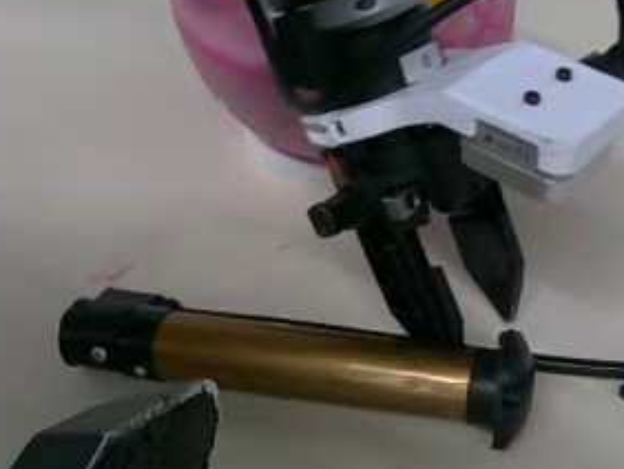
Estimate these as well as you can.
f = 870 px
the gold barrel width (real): 1.1 inches
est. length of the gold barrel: 4.9 inches
